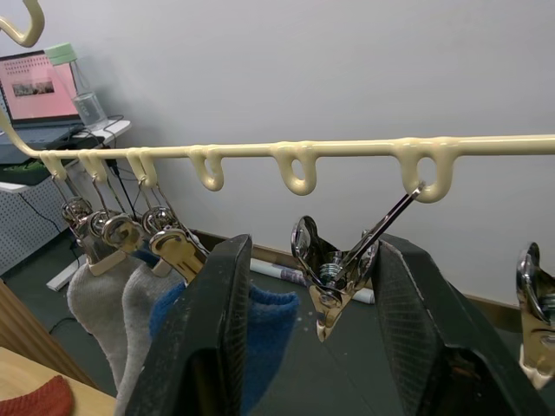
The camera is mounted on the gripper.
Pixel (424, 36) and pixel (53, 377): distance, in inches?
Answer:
32.3 inches.
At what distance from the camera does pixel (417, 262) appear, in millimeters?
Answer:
77 millimeters.
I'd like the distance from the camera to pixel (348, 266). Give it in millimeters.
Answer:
97 millimeters.
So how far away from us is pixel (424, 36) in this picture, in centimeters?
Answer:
68.0 centimeters.
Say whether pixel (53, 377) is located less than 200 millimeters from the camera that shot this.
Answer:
No.
